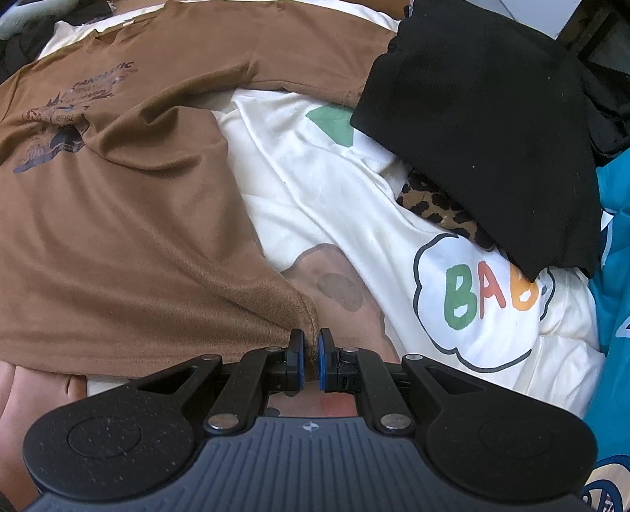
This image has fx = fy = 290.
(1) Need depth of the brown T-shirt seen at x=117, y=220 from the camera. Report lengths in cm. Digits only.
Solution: 20.5
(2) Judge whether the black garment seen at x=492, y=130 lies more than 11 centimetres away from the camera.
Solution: Yep
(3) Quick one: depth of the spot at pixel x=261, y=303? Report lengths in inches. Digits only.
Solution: 6.5
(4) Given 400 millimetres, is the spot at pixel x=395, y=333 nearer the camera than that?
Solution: Yep
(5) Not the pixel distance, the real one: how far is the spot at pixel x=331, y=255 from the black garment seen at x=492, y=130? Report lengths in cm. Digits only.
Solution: 16.8
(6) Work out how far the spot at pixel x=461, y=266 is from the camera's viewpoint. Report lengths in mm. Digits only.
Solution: 211
